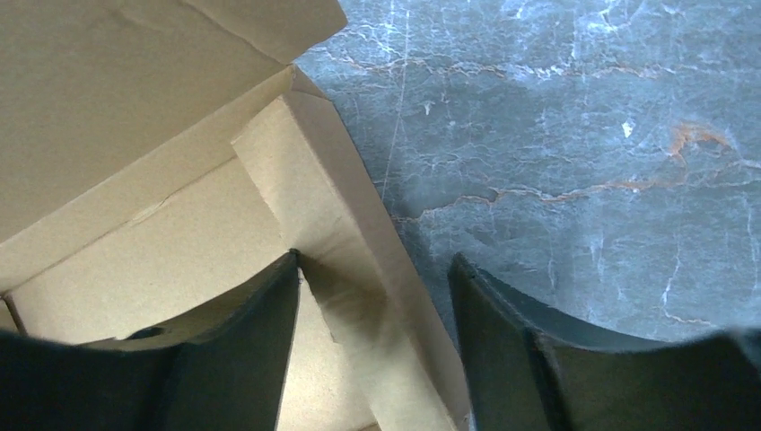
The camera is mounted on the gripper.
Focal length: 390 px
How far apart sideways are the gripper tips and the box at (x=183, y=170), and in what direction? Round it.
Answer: Left 3 inches.
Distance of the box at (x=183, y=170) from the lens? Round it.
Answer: 6 inches.
